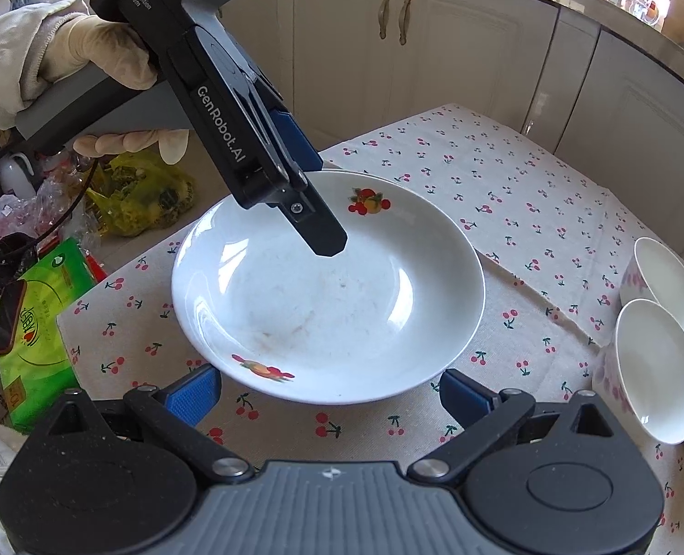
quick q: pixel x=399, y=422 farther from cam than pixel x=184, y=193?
no
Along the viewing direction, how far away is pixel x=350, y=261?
Looks like 198 mm.
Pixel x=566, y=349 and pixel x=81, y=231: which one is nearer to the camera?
Going with pixel x=566, y=349.
